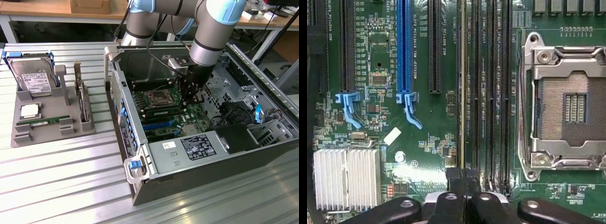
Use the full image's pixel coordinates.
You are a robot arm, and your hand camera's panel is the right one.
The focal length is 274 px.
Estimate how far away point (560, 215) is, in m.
0.093
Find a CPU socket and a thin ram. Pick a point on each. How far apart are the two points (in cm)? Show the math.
CPU socket: pixel (577, 107), depth: about 18.7 cm
Thin ram: pixel (463, 72), depth: about 18.5 cm
Offset across the image: about 8.2 cm
Depth offset = 18.7 - 18.5 = 0.2 cm
Distance = sqrt(offset across the image^2 + depth offset^2) = sqrt(8.2^2 + 0.2^2) = 8.2 cm
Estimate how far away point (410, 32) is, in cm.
18.8
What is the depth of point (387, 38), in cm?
19.3
